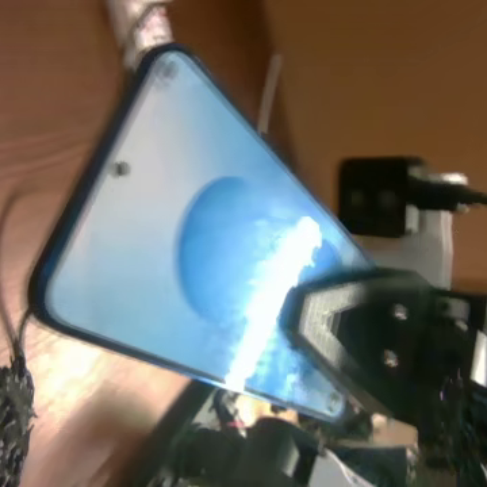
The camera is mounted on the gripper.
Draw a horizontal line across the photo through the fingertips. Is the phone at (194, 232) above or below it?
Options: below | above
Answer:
above
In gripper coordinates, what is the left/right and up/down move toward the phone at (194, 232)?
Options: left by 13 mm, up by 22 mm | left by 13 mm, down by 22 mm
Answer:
left by 13 mm, up by 22 mm
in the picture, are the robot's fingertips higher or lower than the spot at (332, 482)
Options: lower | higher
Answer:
higher
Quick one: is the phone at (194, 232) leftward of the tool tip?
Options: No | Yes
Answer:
Yes
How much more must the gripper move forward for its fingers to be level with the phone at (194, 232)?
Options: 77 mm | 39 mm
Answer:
39 mm
